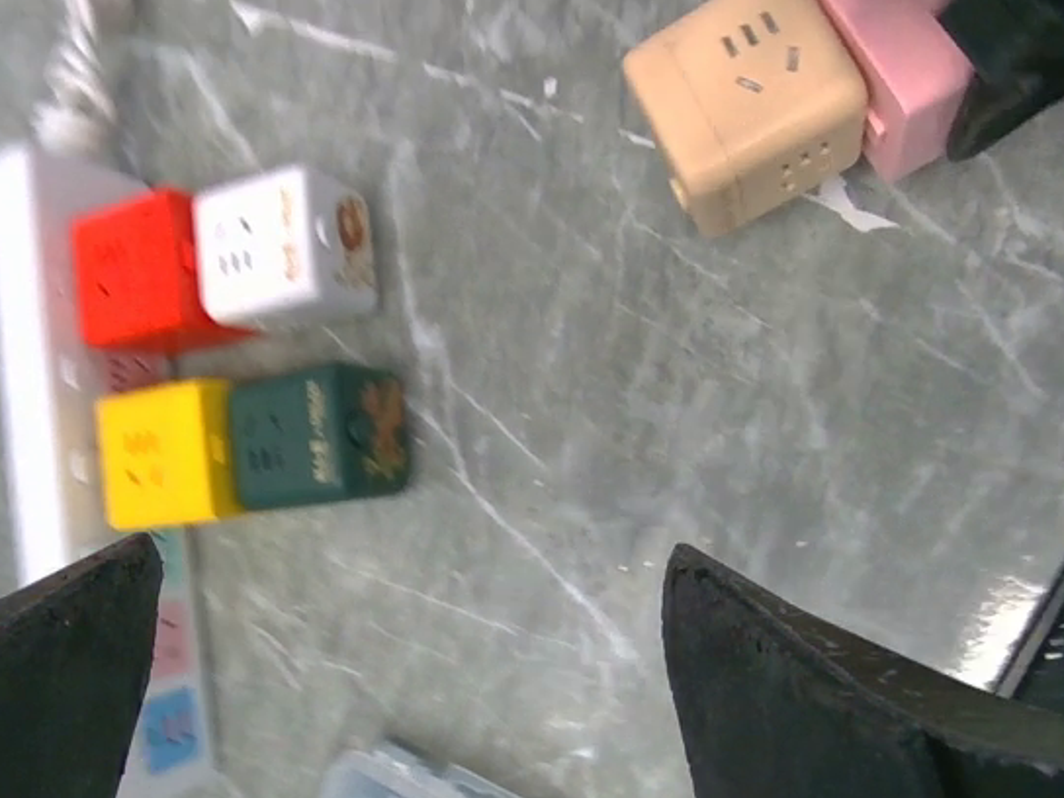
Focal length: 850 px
Viewed upside down, would the dark green cube at [317, 419] look higher in the photo than the white cube at [284, 229]?
A) no
B) yes
B) yes
Would pulling the yellow cube at [163, 425] to the right bring it closer to the centre of the photo?
A) yes
B) no
A) yes
Suppose the planner flips the frame vertically. Which side, right or left, holds the yellow cube at [163, 425]?
A) right
B) left
B) left
